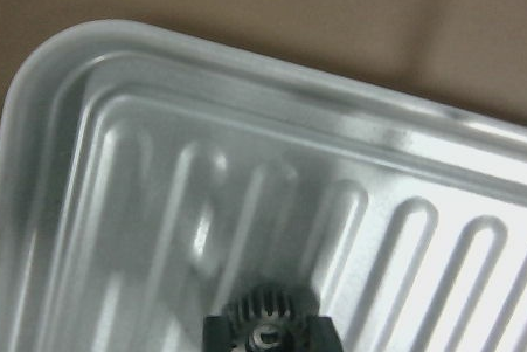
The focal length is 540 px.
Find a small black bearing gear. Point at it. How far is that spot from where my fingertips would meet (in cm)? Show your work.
Where the fingertips would meet: at (267, 351), depth ≈ 16.0 cm
Small black bearing gear: at (268, 318), depth ≈ 14.1 cm
Ahead = object depth − fingertip depth = 14.1 − 16.0 = -1.9 cm
Right of the fingertips ≈ -0.1 cm
Down from the fingertips ≈ -1.5 cm
Distance = √(ahead² + right² + down²) = √((-1.9)² + (-0.1)² + (-1.5)²) = 2.4 cm
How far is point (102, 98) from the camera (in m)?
0.14
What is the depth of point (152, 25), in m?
0.14
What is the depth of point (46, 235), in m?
0.15
